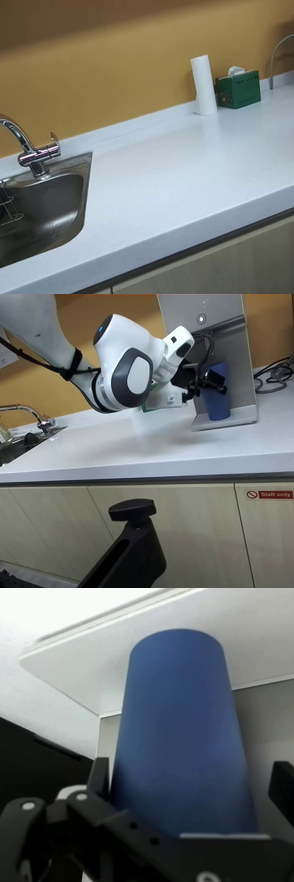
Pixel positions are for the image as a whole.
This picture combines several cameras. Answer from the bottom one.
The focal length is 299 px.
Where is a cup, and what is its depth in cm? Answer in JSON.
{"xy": [179, 711], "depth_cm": 14.3}
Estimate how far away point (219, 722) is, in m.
0.146
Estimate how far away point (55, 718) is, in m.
0.338
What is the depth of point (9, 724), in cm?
35.0
